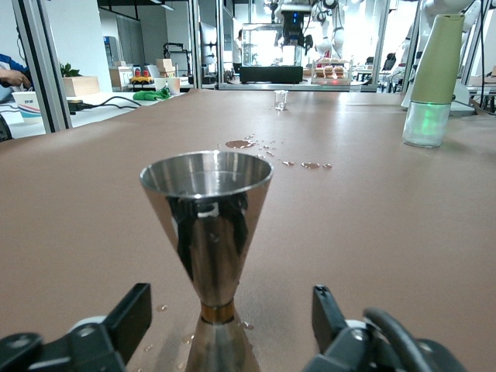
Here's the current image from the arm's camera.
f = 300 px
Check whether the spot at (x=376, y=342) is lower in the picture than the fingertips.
Yes.

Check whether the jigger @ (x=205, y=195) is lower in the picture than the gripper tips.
No.

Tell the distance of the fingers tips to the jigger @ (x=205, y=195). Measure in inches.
3.8 inches from the fingertips.

